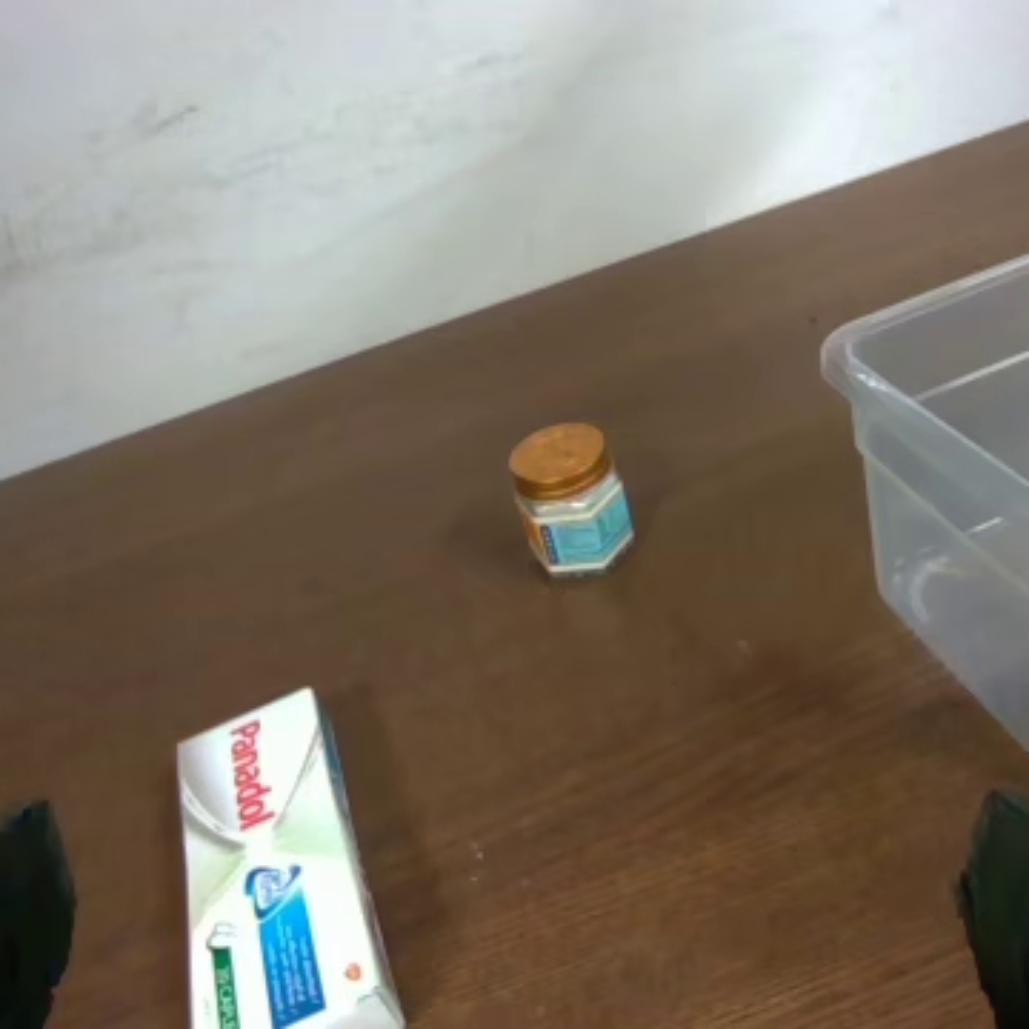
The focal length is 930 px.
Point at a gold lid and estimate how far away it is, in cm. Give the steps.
Location: (558, 458)
Edge pixels: (515, 476), (604, 446)
Size in pixels = sqrt((604 - 515)^2 + (476 - 446)^2) = 94 px
Real size ≈ 3.7 cm
Distance = focal length * real size / size in pixels = 930 * 3.7 / 94 = 36.6 cm
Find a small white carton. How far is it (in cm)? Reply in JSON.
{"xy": [284, 944], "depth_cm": 24.8}
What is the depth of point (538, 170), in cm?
59.0
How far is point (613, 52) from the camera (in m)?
0.56
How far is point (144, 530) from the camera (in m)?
0.50
